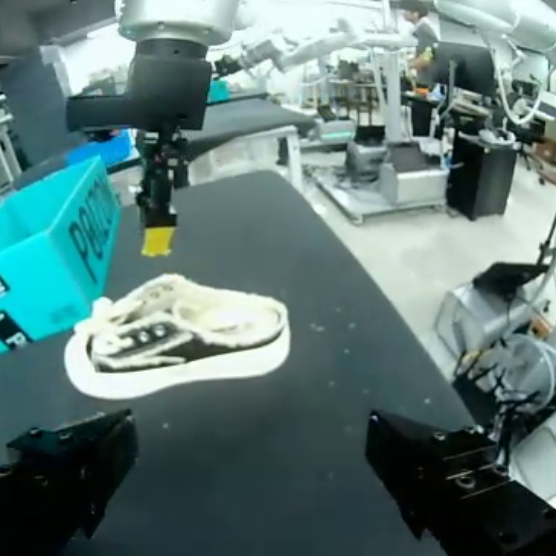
1. After turning this image 90 degrees to the left, is the shoe in the bottom or top half?
[A] top [B] bottom
[B] bottom
2. If the shoebox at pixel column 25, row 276 were turned to face the shoe, would it be facing to the left or right in the photo?
[A] left [B] right
[B] right
3. Moving sideways, through which edge could the shoebox leave the frame only after the longer trip: right or left?
[A] right [B] left
[A] right
